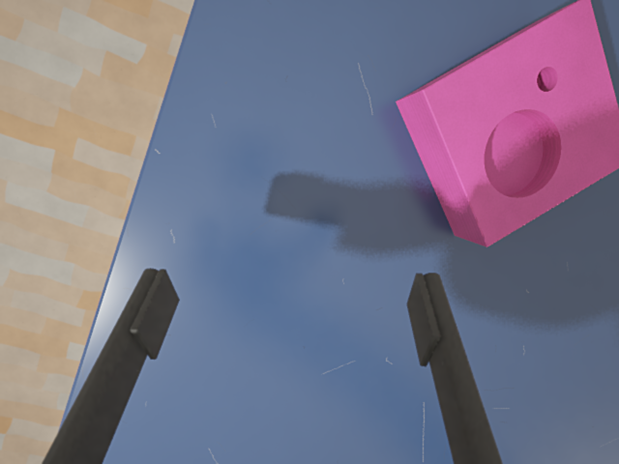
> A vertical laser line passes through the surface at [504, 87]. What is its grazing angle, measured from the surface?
90 degrees
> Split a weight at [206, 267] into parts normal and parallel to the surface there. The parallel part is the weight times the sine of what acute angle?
0 degrees
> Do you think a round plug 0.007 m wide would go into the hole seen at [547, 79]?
yes
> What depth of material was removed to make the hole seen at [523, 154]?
0.010 m
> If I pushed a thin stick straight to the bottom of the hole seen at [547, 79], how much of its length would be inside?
0.009 m
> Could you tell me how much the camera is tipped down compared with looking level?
75 degrees
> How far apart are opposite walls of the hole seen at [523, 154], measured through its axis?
0.040 m
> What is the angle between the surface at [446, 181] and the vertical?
0 degrees
